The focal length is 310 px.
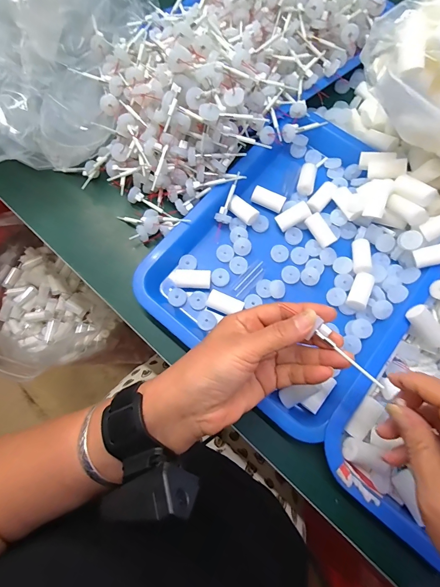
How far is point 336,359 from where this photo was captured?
0.239m

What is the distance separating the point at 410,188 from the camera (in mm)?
332

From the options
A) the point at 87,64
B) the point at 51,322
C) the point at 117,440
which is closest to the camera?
the point at 117,440

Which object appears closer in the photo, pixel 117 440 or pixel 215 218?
pixel 117 440

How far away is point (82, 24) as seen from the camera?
38.7 cm

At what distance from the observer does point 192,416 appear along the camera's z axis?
0.232 m

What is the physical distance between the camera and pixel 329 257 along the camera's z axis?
0.370 m

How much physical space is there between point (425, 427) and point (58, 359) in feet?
2.206

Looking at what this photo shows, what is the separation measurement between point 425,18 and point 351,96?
0.202 metres

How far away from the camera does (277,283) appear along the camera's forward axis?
0.358m

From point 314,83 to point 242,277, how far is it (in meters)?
0.271

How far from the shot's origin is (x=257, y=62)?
37.5 centimetres

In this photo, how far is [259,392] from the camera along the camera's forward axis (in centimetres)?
26.2

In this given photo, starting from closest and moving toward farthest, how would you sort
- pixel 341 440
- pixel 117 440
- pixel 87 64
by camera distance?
pixel 117 440
pixel 341 440
pixel 87 64

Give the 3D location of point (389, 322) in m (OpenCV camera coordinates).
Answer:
(0.179, 0.030, 0.334)

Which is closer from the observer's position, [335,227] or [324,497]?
[324,497]

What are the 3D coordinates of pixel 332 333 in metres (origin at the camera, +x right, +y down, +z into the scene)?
(0.087, 0.030, 0.245)

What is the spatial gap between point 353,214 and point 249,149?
15.1cm

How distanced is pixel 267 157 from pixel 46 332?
581mm

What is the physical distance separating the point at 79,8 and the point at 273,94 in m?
0.266

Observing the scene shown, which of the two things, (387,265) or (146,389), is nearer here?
(146,389)

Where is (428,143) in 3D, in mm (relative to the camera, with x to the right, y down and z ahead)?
(210, -150, 308)

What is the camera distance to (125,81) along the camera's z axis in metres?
0.360
